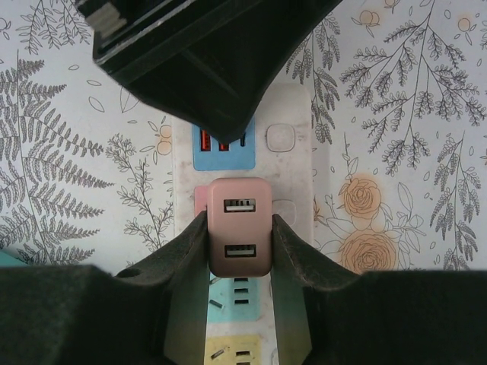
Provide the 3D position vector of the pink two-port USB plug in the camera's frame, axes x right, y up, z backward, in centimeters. (-0.2, -0.5, -11.8)
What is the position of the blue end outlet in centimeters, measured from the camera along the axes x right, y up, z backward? (-1.2, 1.4, -16.3)
